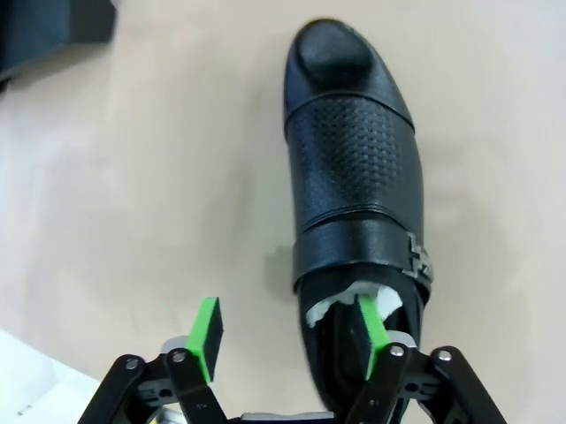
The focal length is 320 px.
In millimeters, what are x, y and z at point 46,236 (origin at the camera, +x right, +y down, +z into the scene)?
(-284, 21, 311)

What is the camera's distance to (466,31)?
0.612 ft

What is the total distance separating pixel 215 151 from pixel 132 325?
20.0 cm

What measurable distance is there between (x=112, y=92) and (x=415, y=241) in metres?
0.29

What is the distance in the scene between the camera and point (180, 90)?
24.4cm

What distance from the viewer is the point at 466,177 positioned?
20.6cm

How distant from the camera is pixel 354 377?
0.454 feet

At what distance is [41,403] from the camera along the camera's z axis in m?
0.40

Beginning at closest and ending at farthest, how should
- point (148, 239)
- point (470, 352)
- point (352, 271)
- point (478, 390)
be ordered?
point (478, 390), point (352, 271), point (470, 352), point (148, 239)

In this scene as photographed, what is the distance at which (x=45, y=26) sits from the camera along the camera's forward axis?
196 mm

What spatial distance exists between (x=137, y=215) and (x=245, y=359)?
0.536ft

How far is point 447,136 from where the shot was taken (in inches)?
8.08

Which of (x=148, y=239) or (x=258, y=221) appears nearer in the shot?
(x=258, y=221)

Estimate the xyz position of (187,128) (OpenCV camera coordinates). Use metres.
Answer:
(-0.079, -0.074, 0.248)

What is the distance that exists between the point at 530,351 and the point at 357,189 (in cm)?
23.3

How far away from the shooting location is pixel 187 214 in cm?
26.0

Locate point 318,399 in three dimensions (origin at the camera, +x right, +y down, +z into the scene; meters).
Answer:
(0.033, 0.165, 0.260)

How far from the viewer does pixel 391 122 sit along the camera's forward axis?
0.18 meters

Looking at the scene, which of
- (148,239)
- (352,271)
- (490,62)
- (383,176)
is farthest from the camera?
(148,239)

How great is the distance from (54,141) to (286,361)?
33.5 cm

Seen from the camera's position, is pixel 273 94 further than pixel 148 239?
No

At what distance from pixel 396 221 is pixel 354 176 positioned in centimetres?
3.2
